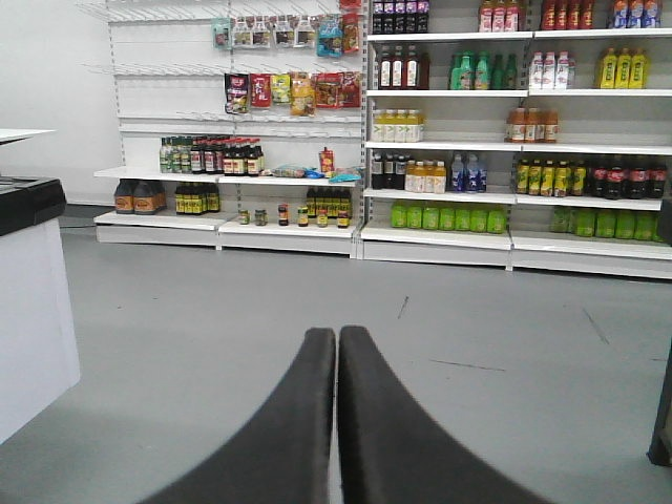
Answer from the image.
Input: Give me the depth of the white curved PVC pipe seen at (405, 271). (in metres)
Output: White curved PVC pipe not found.
Input: the depth at pixel (474, 89) in metres?
Output: 2.85
Input: Camera-wise, pixel (521, 249) or pixel (112, 443), which is closer?
Output: pixel (112, 443)
